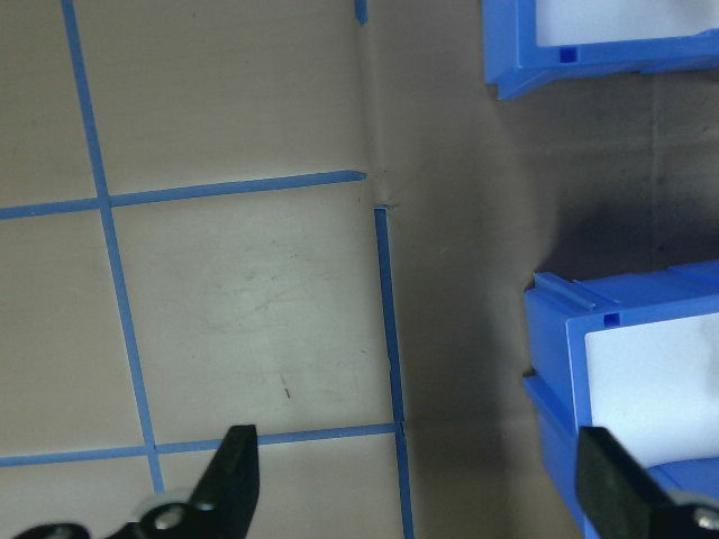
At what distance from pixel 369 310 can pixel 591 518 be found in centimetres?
34.9

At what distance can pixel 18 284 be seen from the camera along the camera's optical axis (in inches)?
18.68

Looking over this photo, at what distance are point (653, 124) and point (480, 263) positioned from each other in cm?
18.6

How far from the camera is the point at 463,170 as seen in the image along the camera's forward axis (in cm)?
45.0

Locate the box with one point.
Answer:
[562,361]

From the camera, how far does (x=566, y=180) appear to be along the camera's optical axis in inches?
17.73

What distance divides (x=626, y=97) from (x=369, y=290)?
0.897 feet

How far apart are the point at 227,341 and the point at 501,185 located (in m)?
0.28

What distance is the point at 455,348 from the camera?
18.88 inches

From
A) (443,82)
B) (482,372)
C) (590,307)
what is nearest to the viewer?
(590,307)

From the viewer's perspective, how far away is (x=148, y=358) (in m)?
0.49

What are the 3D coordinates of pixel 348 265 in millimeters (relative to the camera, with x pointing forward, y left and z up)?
(466, 14, 4)

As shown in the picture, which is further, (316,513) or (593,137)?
(316,513)

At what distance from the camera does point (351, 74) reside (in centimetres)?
43.6

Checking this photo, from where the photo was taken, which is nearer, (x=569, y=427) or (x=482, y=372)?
(x=569, y=427)

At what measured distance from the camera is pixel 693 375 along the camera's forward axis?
0.46 meters

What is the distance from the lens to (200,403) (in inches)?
19.42

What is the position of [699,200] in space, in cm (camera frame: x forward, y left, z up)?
(45.2, -29.2, 6.1)
